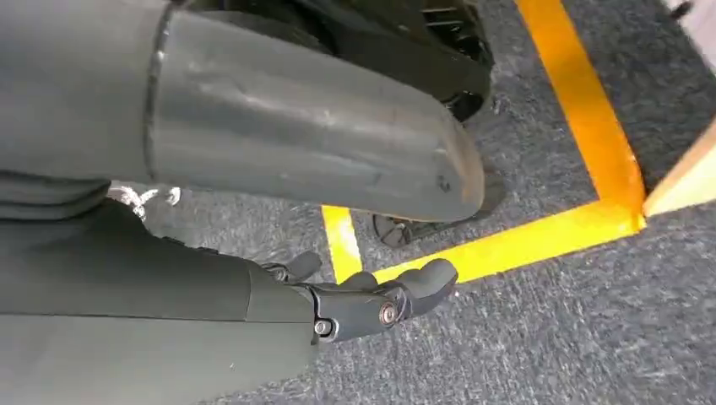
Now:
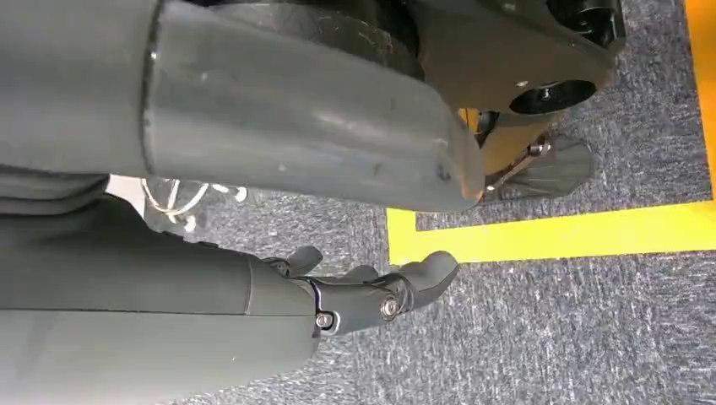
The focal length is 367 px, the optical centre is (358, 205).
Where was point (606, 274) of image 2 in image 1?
[537, 279]
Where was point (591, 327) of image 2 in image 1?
[536, 331]
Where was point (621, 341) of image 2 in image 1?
[564, 338]
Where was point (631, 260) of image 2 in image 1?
[553, 262]
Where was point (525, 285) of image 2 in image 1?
[472, 305]
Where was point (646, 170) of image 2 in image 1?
[546, 184]
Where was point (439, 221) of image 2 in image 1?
[383, 261]
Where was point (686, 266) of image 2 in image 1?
[596, 258]
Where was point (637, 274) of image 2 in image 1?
[562, 273]
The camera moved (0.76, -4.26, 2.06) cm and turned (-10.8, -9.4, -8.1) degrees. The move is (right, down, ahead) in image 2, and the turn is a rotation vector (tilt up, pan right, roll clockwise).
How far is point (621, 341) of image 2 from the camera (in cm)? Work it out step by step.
Match in image 1: (564, 338)
Lens distortion: small
Without the rotation = (564, 338) rotated by (10.8, 9.4, 8.1) degrees = (618, 307)
Shift in y = 307 - 341 = -34 px
Pixels from centre = 307 - 205 = 102 px
Depth = (focal length × move down - pixels from centre × move ahead) / shift = (367 × (-4.26) - 102 × 2.06) / (-34) = (-1563.42 - 210.12) / (-34) = -1773.54 / (-34) = 52.2 cm
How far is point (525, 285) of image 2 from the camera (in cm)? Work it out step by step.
Match in image 1: (472, 305)
Lens distortion: small
Without the rotation = (472, 305) rotated by (10.8, 9.4, 8.1) degrees = (525, 257)
Shift in y = 257 - 285 = -28 px
Pixels from centre = 257 - 205 = 52 px
Depth = (focal length × move down - pixels from centre × move ahead) / shift = (367 × (-4.26) - 52 × 2.06) / (-28) = (-1563.42 - 107.12) / (-28) = -1670.54 / (-28) = 59.7 cm
